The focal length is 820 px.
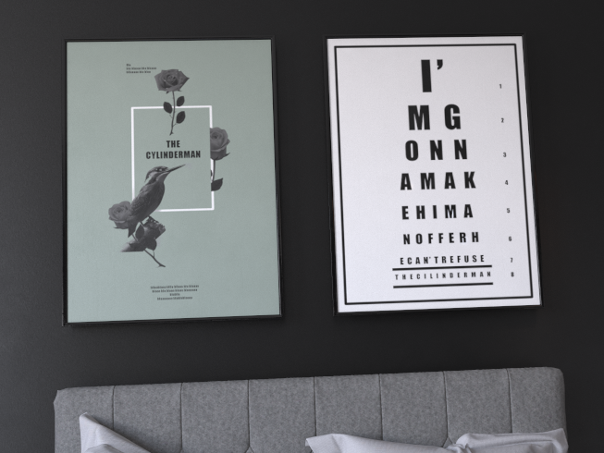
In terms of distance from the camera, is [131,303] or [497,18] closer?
[131,303]

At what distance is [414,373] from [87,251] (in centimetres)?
126

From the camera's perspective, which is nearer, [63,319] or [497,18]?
[63,319]

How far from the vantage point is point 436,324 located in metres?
3.03

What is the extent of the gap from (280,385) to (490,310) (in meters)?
0.82

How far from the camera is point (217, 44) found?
10.5 ft

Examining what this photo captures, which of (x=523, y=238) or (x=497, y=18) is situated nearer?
(x=523, y=238)

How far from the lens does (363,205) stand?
3071mm

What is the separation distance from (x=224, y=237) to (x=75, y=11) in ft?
3.45

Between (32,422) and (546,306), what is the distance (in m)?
1.93

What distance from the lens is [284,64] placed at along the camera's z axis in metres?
3.23

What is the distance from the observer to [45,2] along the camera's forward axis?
3284mm

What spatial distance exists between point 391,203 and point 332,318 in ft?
1.58

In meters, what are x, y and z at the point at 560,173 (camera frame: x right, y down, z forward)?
(1.00, -0.21, 3.14)

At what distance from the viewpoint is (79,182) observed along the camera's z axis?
310 centimetres

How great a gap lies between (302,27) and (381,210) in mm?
791

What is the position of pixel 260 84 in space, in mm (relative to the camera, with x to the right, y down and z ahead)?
(-153, -532, 3163)

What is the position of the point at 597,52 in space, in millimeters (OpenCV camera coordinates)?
(1174, -692, 3230)

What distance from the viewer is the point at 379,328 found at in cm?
303

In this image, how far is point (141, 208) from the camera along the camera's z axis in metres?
3.08

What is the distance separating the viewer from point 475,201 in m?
3.07
